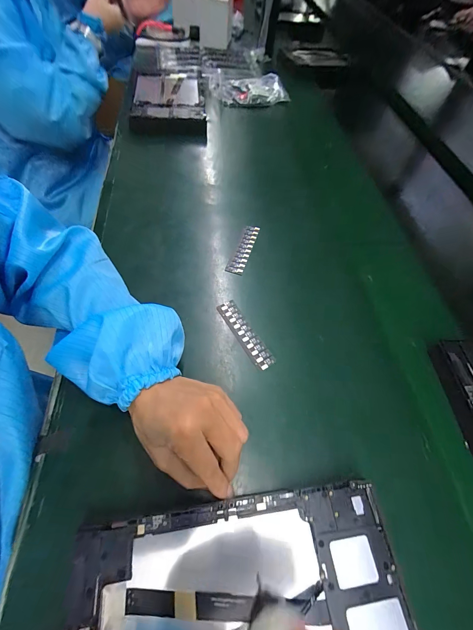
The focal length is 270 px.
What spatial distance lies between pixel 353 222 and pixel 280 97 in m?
0.40

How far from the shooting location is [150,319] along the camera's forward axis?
10.33 inches

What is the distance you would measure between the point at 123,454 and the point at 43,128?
1.915 feet

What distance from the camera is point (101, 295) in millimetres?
269

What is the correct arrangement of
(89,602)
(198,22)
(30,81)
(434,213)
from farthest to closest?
(434,213) → (198,22) → (30,81) → (89,602)

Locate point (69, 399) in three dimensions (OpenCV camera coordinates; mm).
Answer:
(-169, 86, 279)

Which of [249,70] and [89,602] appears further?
[249,70]

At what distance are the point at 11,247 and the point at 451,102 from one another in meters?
1.17

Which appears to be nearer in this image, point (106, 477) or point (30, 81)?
point (106, 477)

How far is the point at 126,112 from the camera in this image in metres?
0.52

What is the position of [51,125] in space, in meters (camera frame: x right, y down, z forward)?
(-0.337, -0.347, 0.501)

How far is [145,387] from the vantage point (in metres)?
0.24

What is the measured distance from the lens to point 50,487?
9.62 inches

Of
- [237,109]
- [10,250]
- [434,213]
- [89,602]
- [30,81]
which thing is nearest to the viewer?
[89,602]

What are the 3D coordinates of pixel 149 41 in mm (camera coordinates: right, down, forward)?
(-242, -765, 766)

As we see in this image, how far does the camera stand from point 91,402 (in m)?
0.28

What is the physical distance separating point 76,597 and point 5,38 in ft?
2.21

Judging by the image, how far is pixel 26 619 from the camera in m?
0.22

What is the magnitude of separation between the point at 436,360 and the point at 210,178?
1.414 ft

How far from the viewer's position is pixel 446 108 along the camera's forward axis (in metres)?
0.85

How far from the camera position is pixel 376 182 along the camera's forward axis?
3.009ft

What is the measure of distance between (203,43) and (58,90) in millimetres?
455

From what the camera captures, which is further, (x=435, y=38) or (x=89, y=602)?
(x=435, y=38)
